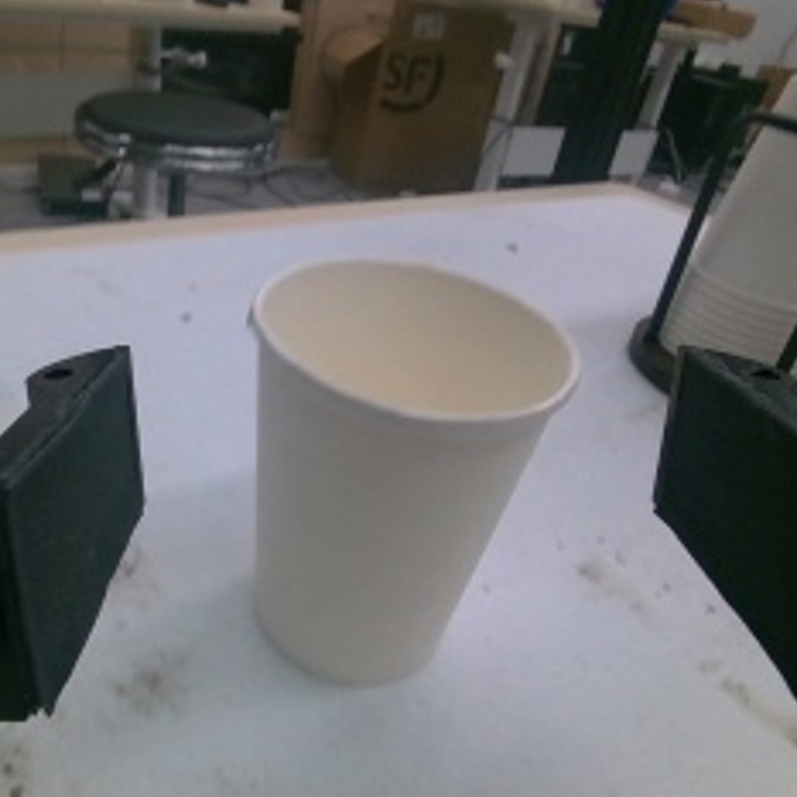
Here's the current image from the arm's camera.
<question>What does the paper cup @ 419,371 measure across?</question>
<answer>0.06 m</answer>
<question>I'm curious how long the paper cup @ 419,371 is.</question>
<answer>0.10 m</answer>
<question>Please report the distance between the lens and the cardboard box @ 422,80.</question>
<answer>2.59 m</answer>
